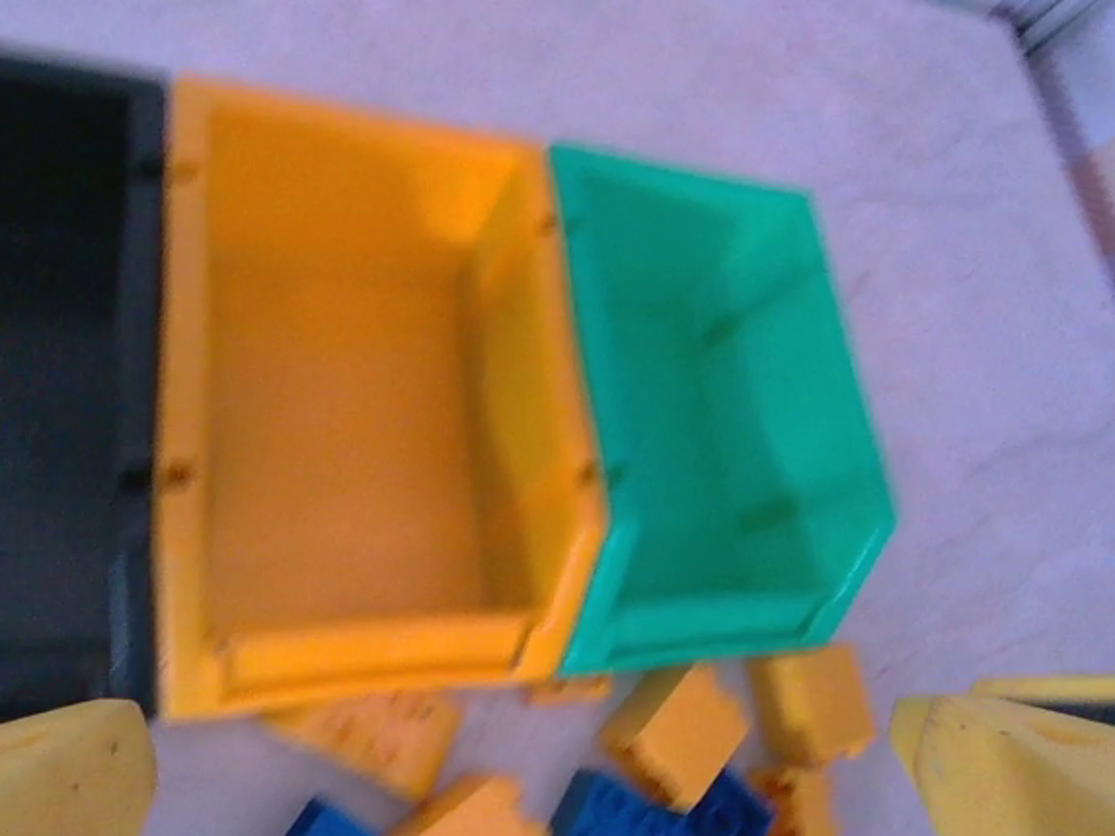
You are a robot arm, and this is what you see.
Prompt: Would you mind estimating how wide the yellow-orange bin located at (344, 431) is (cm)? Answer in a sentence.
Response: A grasp on the yellow-orange bin located at (344, 431) requires a jaw opening of about 12.0 centimeters.

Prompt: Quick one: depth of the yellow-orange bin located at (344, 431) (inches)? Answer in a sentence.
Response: From the viewpoint of this photo, the yellow-orange bin located at (344, 431) is 11.3 inches away.

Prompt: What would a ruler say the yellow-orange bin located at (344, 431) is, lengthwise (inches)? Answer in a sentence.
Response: Judging from the image, the yellow-orange bin located at (344, 431) is about 7.1 inches long.

